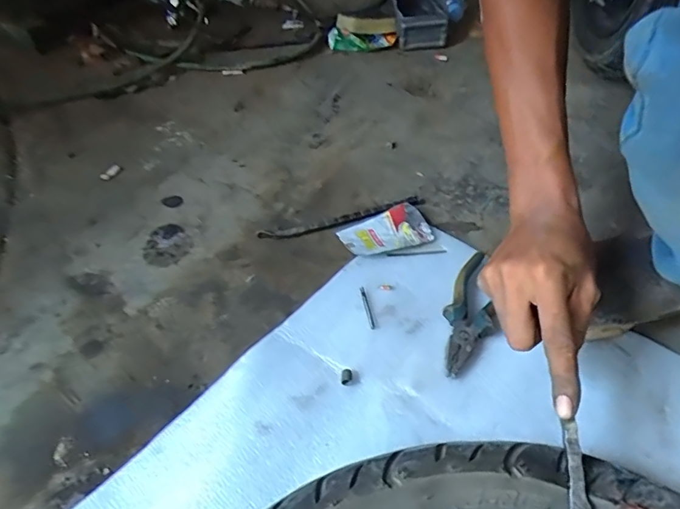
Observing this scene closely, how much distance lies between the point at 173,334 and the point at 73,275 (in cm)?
14.7

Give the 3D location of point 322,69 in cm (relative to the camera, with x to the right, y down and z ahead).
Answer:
(-3.2, -34.1, 82.7)

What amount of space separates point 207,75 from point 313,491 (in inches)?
29.00

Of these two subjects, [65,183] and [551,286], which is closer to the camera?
[551,286]

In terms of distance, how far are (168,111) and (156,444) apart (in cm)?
56.1

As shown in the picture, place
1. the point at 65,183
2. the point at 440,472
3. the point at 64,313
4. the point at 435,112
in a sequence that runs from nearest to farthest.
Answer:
the point at 440,472, the point at 64,313, the point at 65,183, the point at 435,112

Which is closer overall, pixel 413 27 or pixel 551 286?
pixel 551 286

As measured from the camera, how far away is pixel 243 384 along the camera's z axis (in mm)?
407

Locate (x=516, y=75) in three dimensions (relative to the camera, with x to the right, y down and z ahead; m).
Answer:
(0.155, -0.157, 0.394)

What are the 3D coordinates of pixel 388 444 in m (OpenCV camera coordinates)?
(0.041, 0.160, 0.379)

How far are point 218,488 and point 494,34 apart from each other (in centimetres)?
44.5

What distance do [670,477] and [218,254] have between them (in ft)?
1.546

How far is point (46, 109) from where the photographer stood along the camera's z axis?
0.731 m

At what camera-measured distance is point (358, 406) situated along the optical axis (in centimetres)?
39.9

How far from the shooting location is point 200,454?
0.365 meters

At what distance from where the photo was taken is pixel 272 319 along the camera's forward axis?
1.516 ft

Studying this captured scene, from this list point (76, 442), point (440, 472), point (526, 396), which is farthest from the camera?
point (526, 396)

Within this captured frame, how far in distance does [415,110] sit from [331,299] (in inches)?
16.71

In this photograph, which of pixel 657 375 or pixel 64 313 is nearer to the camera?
pixel 657 375

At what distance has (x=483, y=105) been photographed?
73.8 centimetres

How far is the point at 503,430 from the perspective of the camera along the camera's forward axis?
0.384 metres

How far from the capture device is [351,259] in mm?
518

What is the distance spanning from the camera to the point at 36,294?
47.4cm
